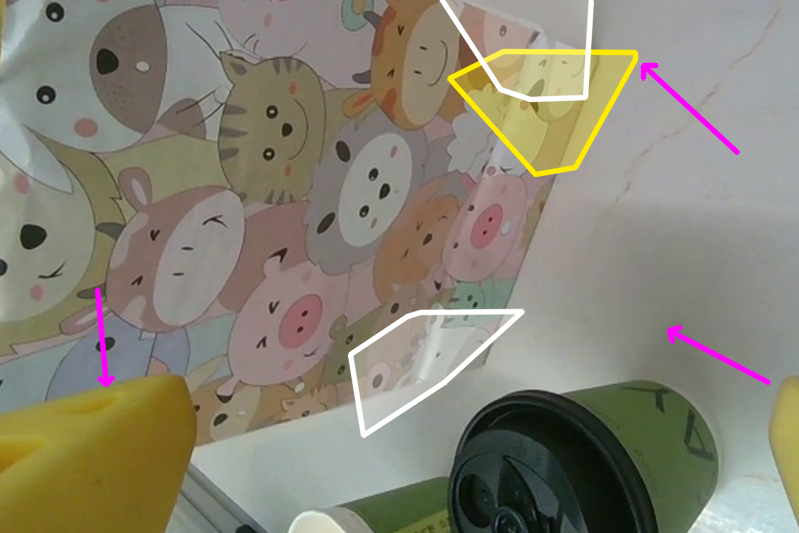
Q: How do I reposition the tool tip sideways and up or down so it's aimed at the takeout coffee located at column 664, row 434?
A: 0.075 m right and 0.122 m down.
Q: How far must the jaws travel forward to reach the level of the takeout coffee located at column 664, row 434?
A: 0.101 m ahead.
